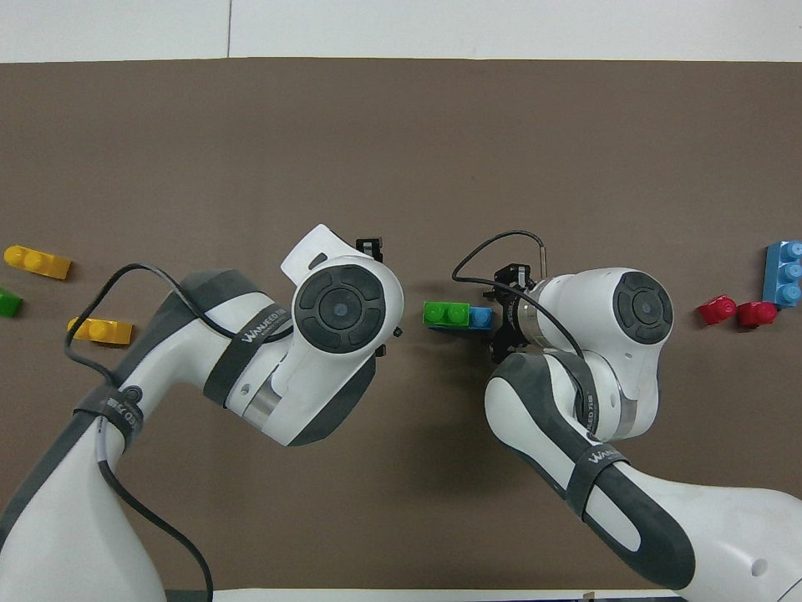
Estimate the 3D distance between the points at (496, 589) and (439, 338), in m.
0.365
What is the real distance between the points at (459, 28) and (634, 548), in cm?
79.9
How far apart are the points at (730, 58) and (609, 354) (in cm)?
61.3
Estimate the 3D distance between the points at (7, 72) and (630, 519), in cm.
111.7
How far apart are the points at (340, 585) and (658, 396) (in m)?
0.539
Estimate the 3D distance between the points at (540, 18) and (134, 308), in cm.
76.8
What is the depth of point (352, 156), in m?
0.885
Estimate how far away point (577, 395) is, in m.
0.530
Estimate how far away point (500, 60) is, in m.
0.895
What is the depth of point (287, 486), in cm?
82.7
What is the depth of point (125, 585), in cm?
34.4
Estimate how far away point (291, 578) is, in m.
0.814
